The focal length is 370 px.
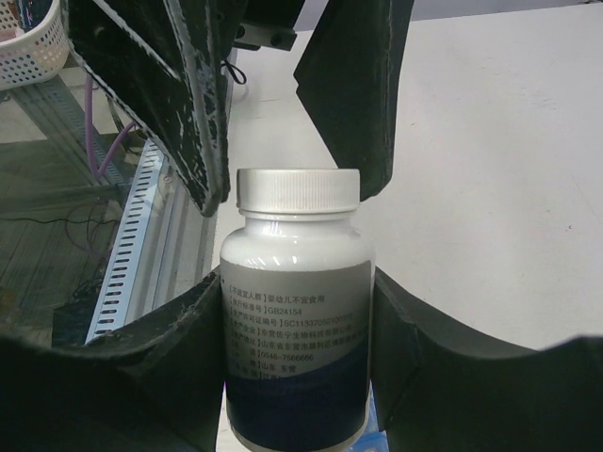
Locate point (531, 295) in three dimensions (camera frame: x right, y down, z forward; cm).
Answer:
(23.3, 6.8, 37.0)

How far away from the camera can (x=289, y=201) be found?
9.8 cm

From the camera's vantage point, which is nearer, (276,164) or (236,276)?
(236,276)

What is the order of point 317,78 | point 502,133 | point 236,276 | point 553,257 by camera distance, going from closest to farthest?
point 236,276, point 317,78, point 553,257, point 502,133

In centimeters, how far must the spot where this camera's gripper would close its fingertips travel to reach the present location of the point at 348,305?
4.8

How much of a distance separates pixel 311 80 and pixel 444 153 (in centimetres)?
38.5

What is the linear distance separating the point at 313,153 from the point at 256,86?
19.3 cm

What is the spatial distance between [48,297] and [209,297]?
54.2cm

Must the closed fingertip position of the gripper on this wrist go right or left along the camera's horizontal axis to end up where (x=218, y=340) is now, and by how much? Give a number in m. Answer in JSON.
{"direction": "left", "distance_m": 0.025}

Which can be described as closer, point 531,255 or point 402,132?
point 531,255

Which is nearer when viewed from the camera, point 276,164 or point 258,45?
point 258,45

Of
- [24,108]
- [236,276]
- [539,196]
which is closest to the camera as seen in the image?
[236,276]

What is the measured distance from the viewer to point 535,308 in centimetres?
36.2

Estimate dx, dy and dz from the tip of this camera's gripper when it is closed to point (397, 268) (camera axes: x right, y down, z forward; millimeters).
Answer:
(104, 26, 250)

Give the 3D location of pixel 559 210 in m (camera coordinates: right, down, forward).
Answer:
(0.300, -0.021, 0.426)

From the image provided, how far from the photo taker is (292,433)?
106 millimetres

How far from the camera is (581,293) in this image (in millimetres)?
367

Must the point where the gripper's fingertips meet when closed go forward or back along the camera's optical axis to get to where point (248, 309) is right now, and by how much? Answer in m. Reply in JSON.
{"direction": "back", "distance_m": 0.046}

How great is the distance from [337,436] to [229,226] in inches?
14.11

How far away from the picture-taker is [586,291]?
0.37 metres

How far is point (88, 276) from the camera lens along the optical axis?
0.53 m

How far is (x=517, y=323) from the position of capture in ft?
1.17

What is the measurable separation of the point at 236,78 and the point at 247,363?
0.58 metres

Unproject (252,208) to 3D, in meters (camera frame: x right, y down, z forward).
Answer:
(-0.014, -0.006, 0.102)

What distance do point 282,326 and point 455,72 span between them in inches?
24.45

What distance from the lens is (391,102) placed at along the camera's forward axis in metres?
0.13

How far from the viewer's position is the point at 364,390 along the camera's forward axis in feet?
0.39
